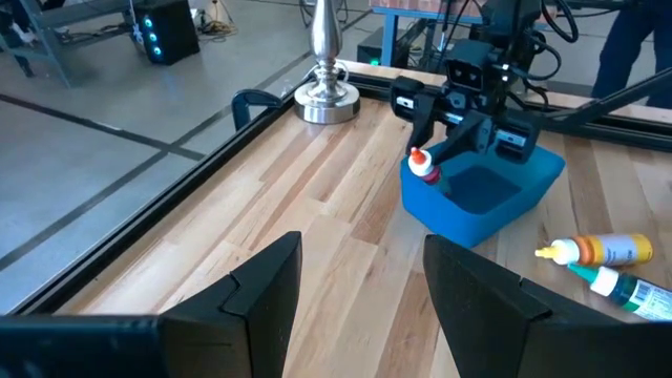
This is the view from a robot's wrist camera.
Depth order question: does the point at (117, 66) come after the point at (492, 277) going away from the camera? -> yep
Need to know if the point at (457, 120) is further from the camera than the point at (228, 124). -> nope
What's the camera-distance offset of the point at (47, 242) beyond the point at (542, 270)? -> 3.8 ft
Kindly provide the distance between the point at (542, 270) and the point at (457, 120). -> 0.7 ft
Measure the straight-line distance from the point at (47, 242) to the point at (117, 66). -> 7.5 ft
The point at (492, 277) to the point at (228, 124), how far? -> 8.2 ft
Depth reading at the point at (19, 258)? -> 4.8 ft
